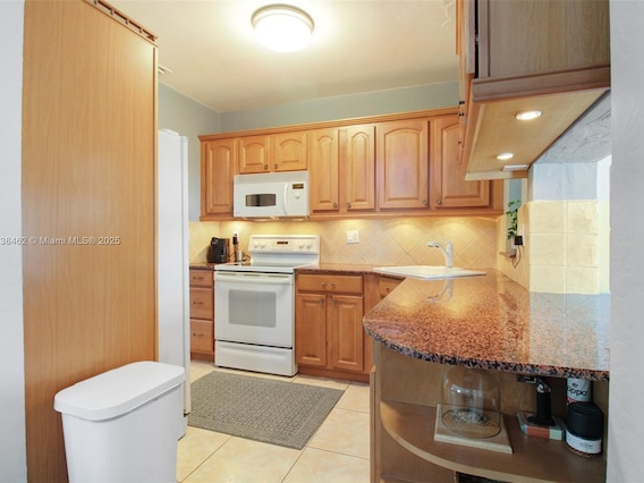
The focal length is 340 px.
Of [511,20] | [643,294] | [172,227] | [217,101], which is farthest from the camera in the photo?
[217,101]

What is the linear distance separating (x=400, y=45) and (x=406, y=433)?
2.53 m

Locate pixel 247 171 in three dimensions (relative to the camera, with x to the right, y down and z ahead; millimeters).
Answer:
(-721, -683, 3342)

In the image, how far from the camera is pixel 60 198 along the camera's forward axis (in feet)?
4.38

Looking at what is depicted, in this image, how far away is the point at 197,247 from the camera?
3547 mm

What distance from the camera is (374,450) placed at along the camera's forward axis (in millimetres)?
1080

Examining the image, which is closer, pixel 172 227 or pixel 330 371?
pixel 172 227

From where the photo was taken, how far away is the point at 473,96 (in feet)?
2.66

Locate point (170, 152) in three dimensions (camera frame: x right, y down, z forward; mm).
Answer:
(-871, -514, 1993)

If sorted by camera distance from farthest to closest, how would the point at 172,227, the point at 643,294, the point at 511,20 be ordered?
the point at 172,227 > the point at 511,20 > the point at 643,294

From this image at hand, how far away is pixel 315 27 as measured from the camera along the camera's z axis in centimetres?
225

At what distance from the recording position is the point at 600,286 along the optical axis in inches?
54.7

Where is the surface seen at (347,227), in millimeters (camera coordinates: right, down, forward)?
(256, -139, 3302)

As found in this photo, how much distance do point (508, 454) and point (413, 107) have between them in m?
2.96

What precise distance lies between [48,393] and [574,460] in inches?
65.5

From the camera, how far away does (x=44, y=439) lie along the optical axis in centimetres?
128

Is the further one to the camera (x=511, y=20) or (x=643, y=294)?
(x=511, y=20)

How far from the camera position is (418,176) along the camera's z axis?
2803 millimetres

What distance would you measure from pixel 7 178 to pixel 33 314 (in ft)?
1.55

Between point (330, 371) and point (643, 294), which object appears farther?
point (330, 371)

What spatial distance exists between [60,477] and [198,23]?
2504 millimetres

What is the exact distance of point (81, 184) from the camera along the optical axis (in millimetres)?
1404

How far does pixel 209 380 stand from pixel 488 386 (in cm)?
241
